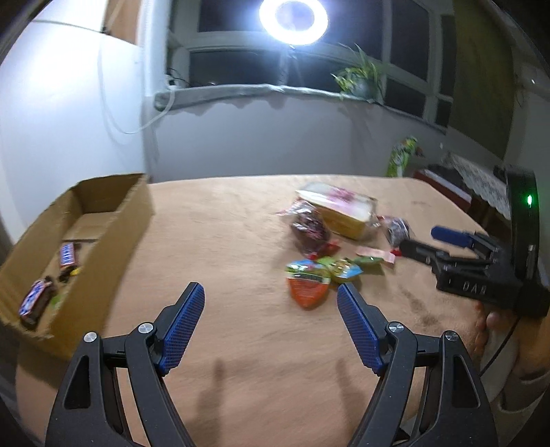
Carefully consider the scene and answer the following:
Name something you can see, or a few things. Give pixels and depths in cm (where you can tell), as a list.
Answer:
- bagged bread loaf [343,210]: 26.0 cm
- pink sachet [374,254]: 23.0 cm
- cardboard box [113,220]: 16.5 cm
- table [240,343]: 14.7 cm
- dark red packet [309,230]: 22.7 cm
- ring light [292,21]

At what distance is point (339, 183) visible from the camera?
400 millimetres

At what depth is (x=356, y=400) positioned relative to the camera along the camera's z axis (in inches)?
4.17

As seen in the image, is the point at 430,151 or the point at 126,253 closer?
the point at 126,253

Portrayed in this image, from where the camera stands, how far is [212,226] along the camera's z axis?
27.0cm

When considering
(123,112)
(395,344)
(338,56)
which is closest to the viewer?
(395,344)

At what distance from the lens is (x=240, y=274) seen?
8.10 inches

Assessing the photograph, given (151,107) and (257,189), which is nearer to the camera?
(257,189)

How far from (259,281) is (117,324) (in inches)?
5.74

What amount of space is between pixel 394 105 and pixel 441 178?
1.12 metres

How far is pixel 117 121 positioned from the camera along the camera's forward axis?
1.335 ft

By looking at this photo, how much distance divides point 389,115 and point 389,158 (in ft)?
0.75

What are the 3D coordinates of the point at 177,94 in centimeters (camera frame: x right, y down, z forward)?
(-32.4, -46.9, 57.9)

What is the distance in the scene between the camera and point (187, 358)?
131 mm

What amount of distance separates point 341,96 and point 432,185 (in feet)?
1.84

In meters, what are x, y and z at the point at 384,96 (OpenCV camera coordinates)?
(0.993, -1.148, 1.370)

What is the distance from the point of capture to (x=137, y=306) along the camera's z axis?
161mm

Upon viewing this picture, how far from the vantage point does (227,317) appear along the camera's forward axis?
165 mm
